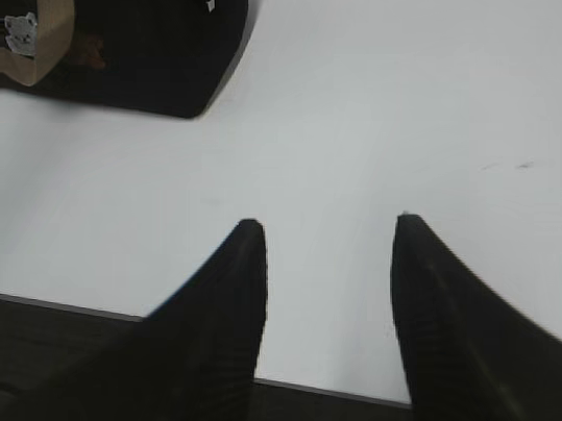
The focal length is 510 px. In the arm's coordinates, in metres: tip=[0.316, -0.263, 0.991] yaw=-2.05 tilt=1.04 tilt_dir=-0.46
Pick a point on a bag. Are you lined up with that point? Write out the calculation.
Bag: pixel (137, 25)
Spot straight below the gripper: (339, 403)
Gap right in the picture ~ -0.131 m
Gap up in the picture ~ 0.225 m
Picture right, in the arm's axes = (cos(yaw), sin(yaw)) = (cos(-2.05), sin(-2.05)) = (-0.461, -0.887)
Picture up, in the arm's axes = (-sin(yaw), cos(yaw)) = (0.887, -0.461)
Move = gap right * picture right + gap up * picture up = -0.131 * (-0.461, -0.887) + 0.225 * (0.887, -0.461) = (0.260, 0.012) m
New position = tip + move = (0.316, -0.263) + (0.260, 0.012) = (0.576, -0.251) m
Distance to move = sqrt(0.260**2 + 0.012**2) = 0.260 m
Lined up (within 0.02 m)? 0.260 >= 0.02, so no
